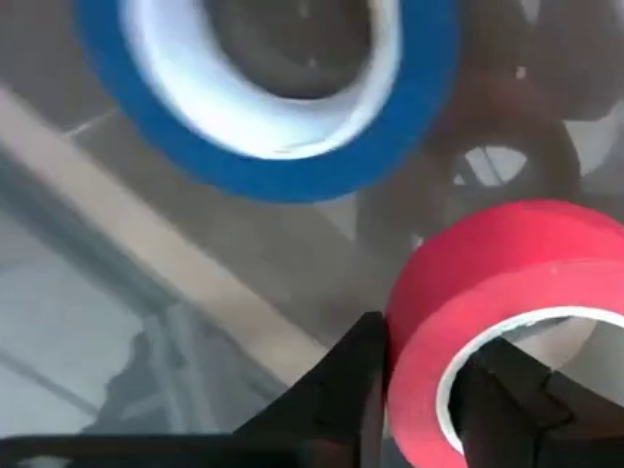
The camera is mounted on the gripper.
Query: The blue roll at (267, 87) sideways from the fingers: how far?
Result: left 1.4 in
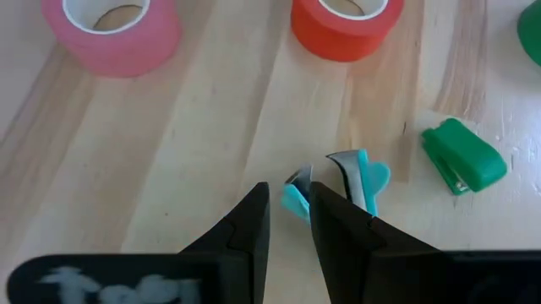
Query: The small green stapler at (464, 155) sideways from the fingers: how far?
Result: right 3.3 in
